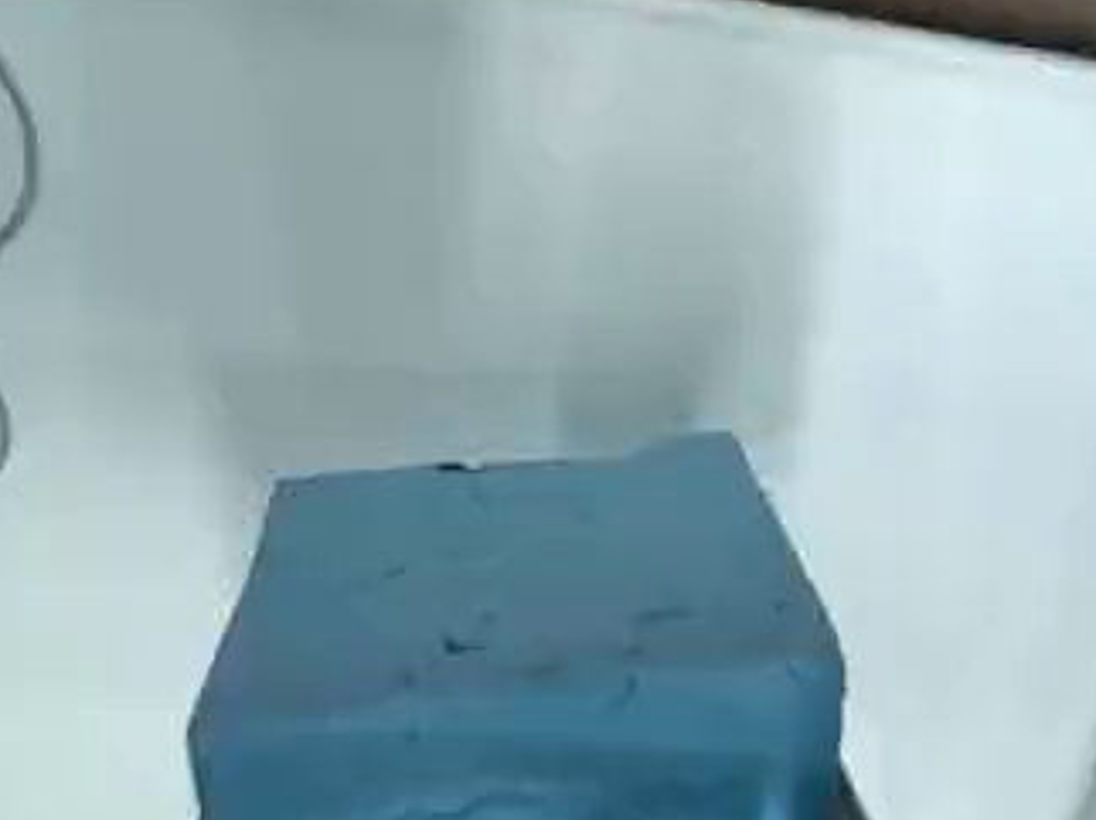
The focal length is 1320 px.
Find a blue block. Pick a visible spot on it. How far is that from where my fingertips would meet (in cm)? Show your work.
Where the fingertips would meet: at (555, 773), depth ≈ 15.6 cm
Blue block: at (522, 712), depth ≈ 12.8 cm
Ahead = object depth − fingertip depth = 12.8 − 15.6 = -2.8 cm
Right of the fingertips ≈ -0.2 cm
Down from the fingertips ≈ -1.6 cm
Straight-line distance = √(ahead² + right² + down²) = √((-2.8)² + (-0.2)² + (-1.6)²) = 3.2 cm
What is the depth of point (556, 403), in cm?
19.4
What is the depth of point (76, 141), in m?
0.188
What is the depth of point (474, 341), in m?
0.192
